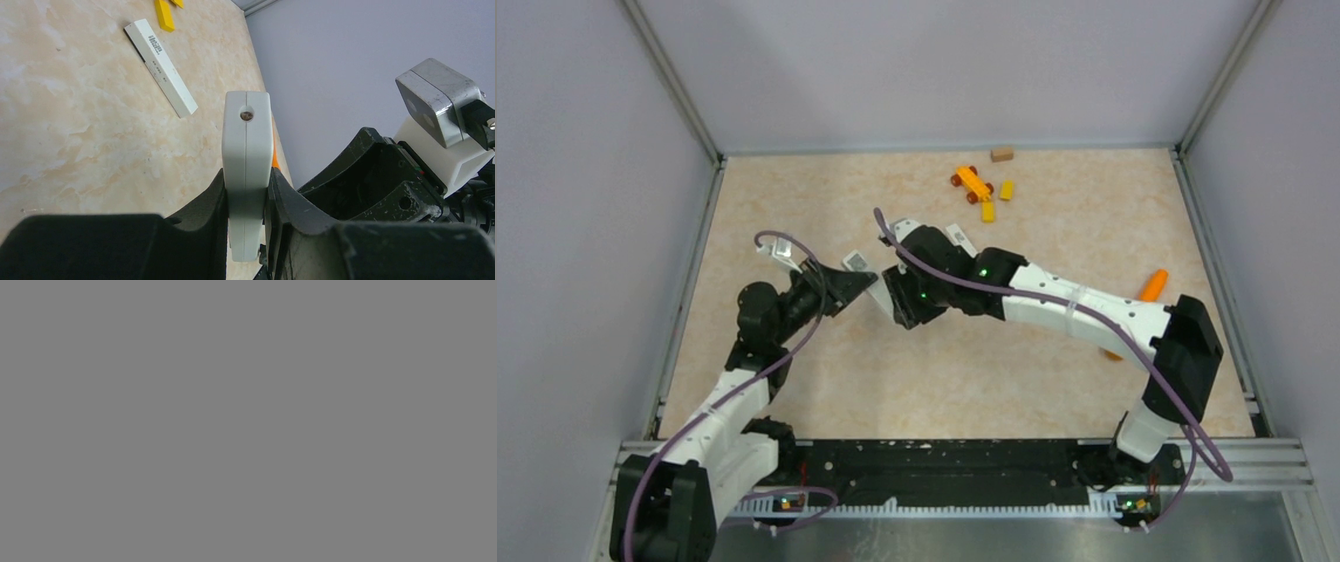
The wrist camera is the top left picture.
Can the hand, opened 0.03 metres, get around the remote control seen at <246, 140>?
yep

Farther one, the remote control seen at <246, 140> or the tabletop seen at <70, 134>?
tabletop

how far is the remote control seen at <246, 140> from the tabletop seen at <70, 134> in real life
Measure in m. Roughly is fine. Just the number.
0.24

